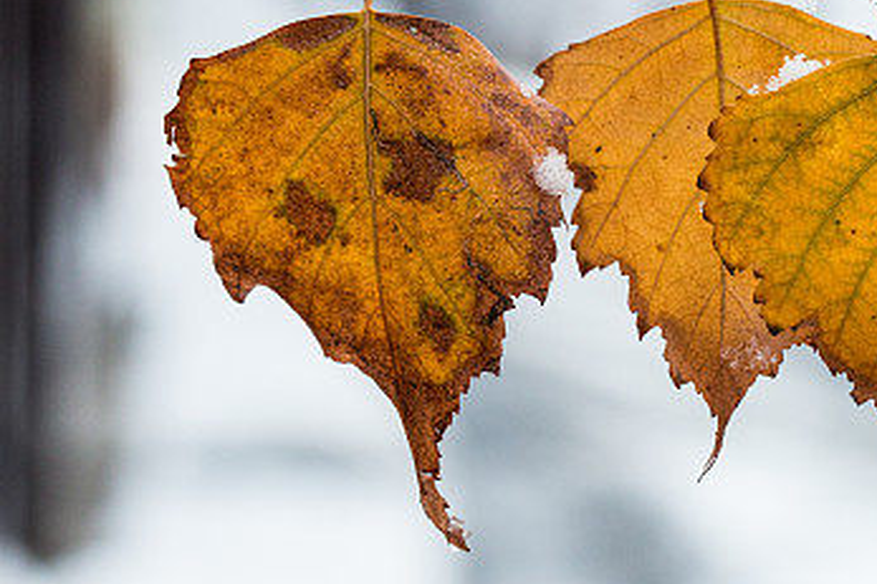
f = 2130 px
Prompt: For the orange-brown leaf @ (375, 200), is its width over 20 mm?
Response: Yes.

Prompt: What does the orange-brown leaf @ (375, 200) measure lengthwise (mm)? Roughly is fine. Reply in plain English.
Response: around 53 mm

